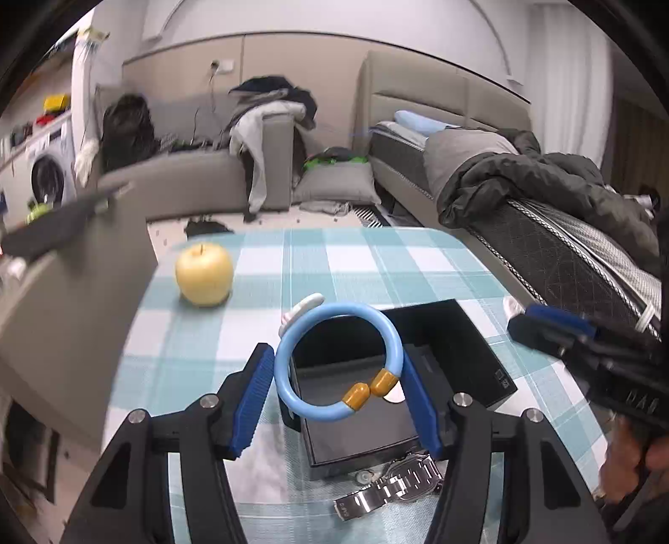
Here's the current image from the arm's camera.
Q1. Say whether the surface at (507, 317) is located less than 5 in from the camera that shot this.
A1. no

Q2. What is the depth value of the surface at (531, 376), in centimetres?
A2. 24.6 cm

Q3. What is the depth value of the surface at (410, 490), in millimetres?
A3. 140 mm

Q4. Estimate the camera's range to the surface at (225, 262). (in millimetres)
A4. 288 mm

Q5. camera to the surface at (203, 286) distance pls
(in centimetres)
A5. 26.8 cm

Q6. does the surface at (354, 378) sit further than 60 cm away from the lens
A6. no

